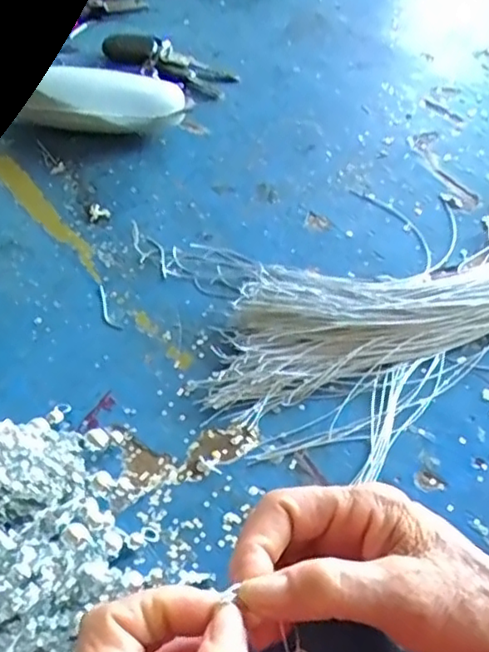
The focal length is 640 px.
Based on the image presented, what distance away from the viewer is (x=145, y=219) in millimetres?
473

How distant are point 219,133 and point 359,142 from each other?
116 millimetres

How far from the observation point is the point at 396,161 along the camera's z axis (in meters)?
0.52

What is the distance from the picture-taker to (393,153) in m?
0.53

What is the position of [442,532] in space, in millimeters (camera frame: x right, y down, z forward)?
(76, 79, 242)

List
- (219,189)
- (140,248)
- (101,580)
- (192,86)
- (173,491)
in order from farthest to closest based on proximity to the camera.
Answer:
(192,86) > (219,189) > (140,248) > (173,491) > (101,580)

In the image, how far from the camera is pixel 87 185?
0.50 meters

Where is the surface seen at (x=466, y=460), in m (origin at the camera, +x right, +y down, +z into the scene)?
(0.120, 0.073, 0.343)

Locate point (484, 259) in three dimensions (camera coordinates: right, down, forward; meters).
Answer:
(0.166, -0.046, 0.448)

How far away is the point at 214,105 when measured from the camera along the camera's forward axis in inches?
22.50

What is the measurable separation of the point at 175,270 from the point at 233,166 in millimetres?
126

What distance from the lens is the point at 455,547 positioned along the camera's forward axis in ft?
0.77

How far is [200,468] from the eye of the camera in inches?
13.32

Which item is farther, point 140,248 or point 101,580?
point 140,248

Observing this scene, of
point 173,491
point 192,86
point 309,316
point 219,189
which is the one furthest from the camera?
point 192,86

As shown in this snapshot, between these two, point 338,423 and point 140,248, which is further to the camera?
point 140,248

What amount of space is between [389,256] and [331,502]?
23.9 cm

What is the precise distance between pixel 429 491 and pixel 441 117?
0.36m

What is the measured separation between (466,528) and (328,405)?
98 mm

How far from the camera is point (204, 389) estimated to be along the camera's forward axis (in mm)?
367

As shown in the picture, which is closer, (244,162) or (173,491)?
(173,491)

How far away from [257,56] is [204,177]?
7.47 inches

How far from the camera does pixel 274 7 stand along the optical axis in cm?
70.3
